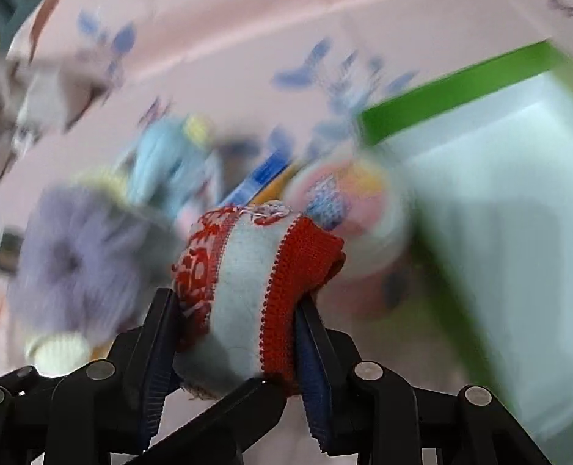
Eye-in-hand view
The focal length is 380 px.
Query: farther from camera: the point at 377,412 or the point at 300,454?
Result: point at 300,454
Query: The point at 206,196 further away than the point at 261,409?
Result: yes
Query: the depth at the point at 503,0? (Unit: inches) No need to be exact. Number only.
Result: 15
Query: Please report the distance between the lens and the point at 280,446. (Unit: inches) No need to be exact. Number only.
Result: 9
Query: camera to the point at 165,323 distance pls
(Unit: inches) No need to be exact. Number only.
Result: 4
